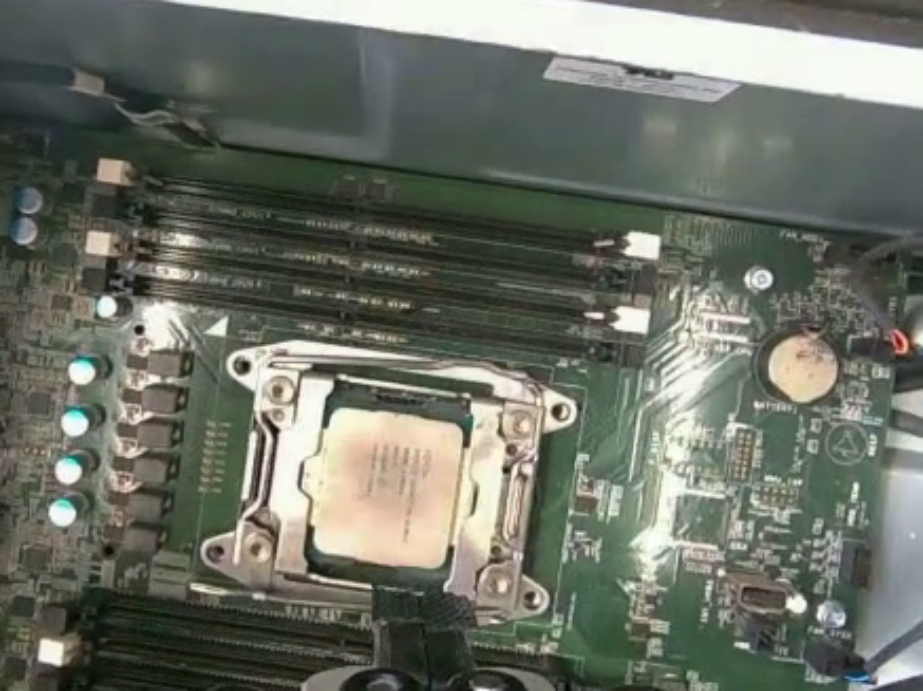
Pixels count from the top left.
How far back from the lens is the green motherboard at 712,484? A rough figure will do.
roughly 25 cm
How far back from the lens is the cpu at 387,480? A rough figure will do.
roughly 24 cm
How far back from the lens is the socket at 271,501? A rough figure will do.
roughly 25 cm
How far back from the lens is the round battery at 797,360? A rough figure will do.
roughly 24 cm
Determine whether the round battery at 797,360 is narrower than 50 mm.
yes
